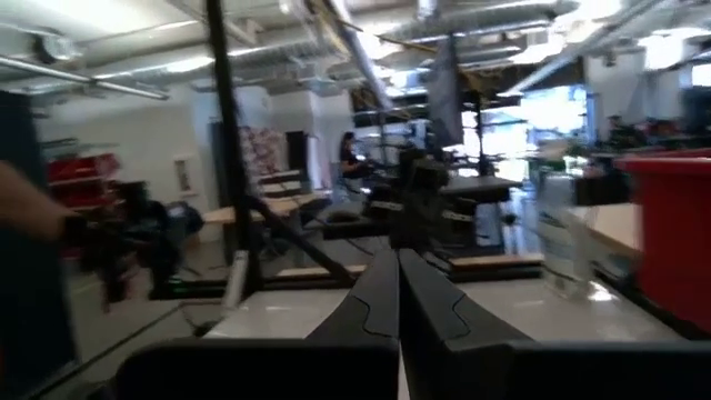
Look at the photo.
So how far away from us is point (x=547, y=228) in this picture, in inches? about 25.9 inches
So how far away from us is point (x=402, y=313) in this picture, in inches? about 3.3 inches
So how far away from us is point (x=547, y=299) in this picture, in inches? about 25.0 inches
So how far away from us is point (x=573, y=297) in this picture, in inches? about 24.4 inches
